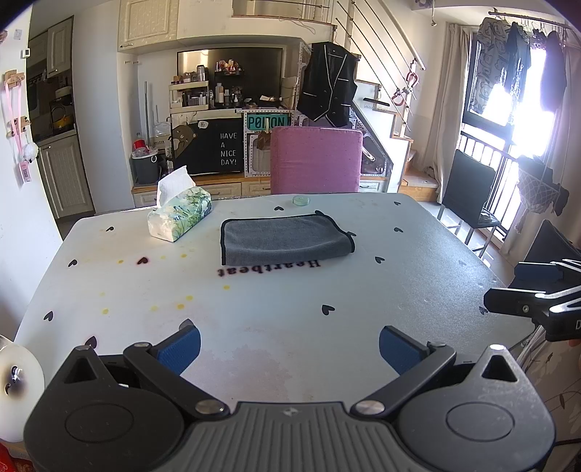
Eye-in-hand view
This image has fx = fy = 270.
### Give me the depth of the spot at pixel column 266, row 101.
About 2094 mm from the camera.

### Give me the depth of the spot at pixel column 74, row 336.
About 377 mm from the camera.

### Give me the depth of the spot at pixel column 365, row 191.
About 2604 mm from the camera.

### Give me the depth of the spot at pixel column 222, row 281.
About 531 mm from the camera.

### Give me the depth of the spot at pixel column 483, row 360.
About 71 mm from the camera.

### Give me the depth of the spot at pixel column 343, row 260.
About 608 mm from the camera.

